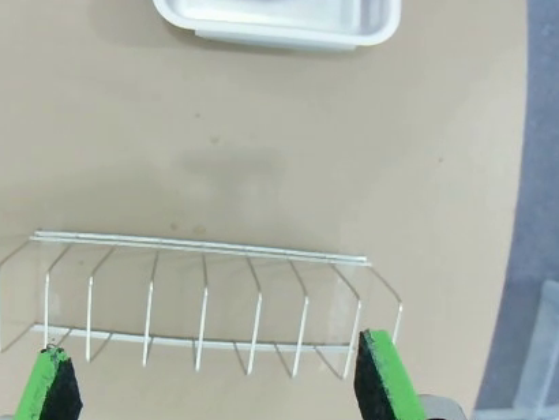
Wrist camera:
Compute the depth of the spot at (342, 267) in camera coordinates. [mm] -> Approximately 441 millimeters.
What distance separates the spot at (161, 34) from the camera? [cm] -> It's 40.5 centimeters away.
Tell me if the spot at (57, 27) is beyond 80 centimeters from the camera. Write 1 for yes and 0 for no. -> 0
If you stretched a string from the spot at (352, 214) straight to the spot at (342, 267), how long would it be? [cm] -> That's roughly 4.8 centimeters.
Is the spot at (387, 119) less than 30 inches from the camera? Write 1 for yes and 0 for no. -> 1
